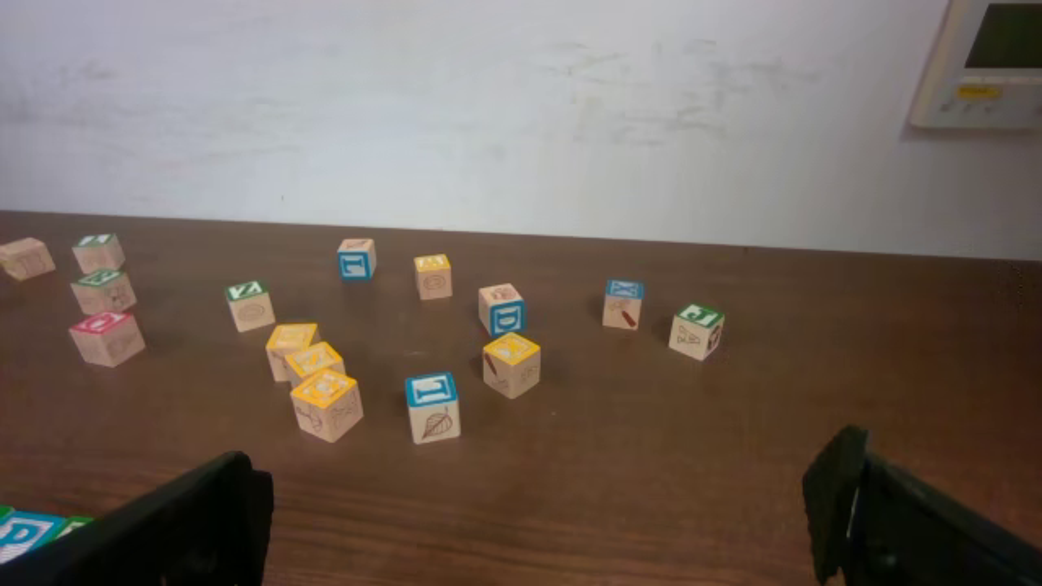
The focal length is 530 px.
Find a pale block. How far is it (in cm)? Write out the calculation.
Pixel: (432, 397)
Opposite edges: (429, 374), (438, 440)
Apparent size = sqrt((438 - 429)^2 + (440 - 374)^2) = 67 px
Real size ≈ 4.2 cm
Depth = focal length * real size / apparent size = 530 * 4.2 / 67 = 33.2 cm
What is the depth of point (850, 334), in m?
0.445
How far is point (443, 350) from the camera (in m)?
0.422
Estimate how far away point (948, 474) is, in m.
0.313
